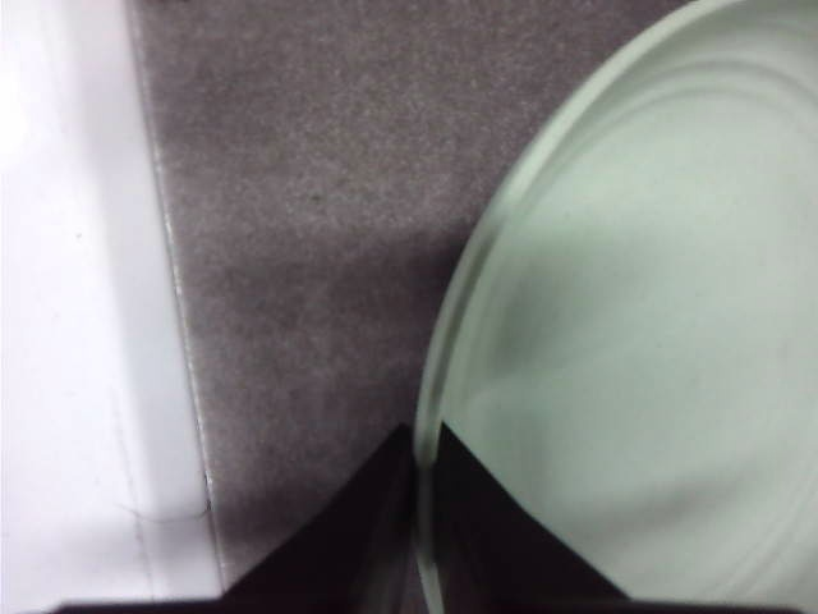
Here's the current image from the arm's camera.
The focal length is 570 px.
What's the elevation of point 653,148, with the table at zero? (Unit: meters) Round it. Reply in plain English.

It's 0.05 m up.

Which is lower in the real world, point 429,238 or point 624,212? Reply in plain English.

Point 429,238 is lower.

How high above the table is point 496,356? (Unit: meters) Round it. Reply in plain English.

It's 0.04 m up.

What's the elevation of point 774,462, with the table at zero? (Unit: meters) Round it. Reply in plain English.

Its height is 0.04 m.

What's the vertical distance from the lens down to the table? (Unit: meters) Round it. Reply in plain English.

It's 0.16 m up.

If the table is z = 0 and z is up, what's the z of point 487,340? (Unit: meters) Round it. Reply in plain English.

Its height is 0.04 m.

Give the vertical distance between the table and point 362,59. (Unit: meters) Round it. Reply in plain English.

Its height is 0.00 m.

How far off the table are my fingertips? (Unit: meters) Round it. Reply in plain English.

The drop is 0.05 m.

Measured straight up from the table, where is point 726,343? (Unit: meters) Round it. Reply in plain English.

Its height is 0.04 m.

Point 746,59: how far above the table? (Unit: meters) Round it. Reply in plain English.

It's 0.06 m up.

